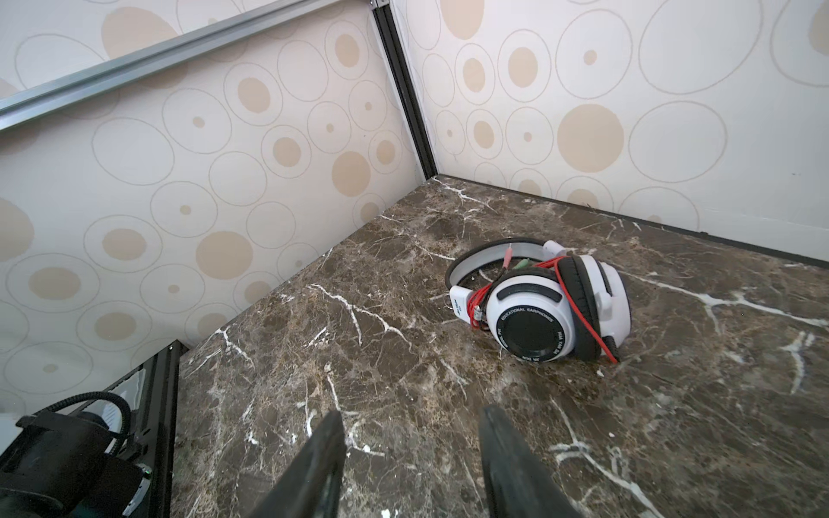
Prompt: How far and in which direction is the white headphones from the gripper's fingertips? Give it as x, y, z in cm using camera axes x right, y down, z forward.
Response: (13.7, -0.2, 18.8)

Prompt: Please report the offset of the earcup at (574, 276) from the fingertips as a signed x, y, z triple in cm along the camera axes x right, y down, z forward.
Response: (15.8, -3.1, 19.0)

